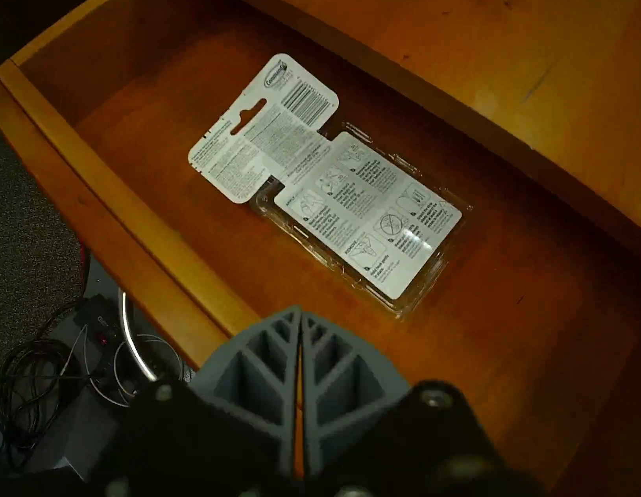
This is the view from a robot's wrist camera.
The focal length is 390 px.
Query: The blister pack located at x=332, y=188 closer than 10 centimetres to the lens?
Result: No.
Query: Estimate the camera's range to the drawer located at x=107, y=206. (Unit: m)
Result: Roughly 0.18 metres.
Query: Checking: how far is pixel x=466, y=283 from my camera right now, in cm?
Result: 24 centimetres or so.
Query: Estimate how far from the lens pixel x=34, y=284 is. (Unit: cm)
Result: I'd estimate 75 centimetres.
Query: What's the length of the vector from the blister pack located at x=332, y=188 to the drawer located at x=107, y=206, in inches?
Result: It's about 5 inches.
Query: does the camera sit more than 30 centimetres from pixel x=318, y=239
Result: No.
